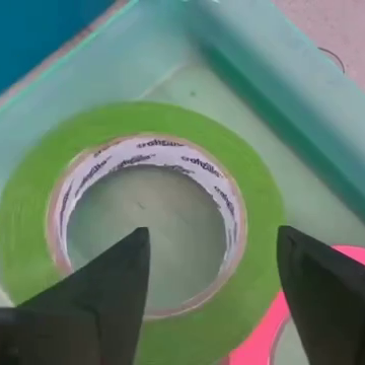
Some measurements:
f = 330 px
distance the spot at pixel [195, 132] and the green tape roll near [25, 223]
~8.4 cm
Now determine: the spot at pixel [195, 132] or the spot at pixel [20, 82], which is farther from the camera?
the spot at pixel [20, 82]
How far is the green tape roll near [25, 223] from me, looking through this camera?
~13.6 cm
